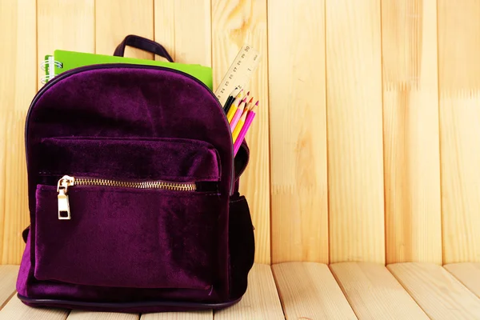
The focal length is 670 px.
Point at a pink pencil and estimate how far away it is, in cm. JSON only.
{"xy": [243, 131], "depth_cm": 79.6}
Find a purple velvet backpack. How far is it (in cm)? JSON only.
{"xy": [132, 192], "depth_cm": 73.1}
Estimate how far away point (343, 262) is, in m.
0.924
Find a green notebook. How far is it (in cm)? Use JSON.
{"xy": [93, 59], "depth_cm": 81.2}
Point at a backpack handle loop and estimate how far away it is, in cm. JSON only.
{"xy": [142, 46], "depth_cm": 90.0}
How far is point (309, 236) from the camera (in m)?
0.926
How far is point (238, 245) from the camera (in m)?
0.789
